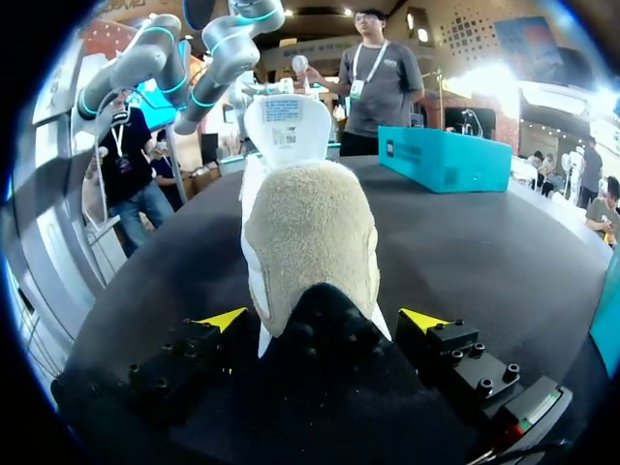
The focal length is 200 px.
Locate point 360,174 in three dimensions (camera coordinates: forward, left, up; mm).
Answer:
(556, -105, 181)

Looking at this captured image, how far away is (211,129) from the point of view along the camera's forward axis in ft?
12.119

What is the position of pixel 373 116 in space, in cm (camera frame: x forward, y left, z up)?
(98.5, -28.0, 68.9)

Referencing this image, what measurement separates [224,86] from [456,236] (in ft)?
1.997

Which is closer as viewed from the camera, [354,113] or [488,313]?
[488,313]

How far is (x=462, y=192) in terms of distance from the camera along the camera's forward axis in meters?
0.396

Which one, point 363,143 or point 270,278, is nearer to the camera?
point 270,278

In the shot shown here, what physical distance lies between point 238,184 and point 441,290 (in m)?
0.622

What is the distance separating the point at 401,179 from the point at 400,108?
30.82 inches

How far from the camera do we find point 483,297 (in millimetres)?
146

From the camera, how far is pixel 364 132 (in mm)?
1052

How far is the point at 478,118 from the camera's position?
13.016ft

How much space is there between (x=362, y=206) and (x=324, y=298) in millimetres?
36

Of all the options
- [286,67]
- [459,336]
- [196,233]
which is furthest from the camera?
[286,67]

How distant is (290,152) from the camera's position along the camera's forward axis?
193mm

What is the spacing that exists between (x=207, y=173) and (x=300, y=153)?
73.12 inches

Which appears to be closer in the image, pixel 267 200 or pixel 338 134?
pixel 267 200

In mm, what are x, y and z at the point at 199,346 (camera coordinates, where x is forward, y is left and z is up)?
(60, 49, -42)

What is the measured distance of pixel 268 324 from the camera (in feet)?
0.289

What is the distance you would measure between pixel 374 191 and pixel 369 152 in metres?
0.804

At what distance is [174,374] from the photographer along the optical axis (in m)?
0.043

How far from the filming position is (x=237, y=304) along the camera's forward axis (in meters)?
0.174

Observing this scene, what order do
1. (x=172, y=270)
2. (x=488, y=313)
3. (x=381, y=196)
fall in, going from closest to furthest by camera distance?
(x=488, y=313)
(x=172, y=270)
(x=381, y=196)
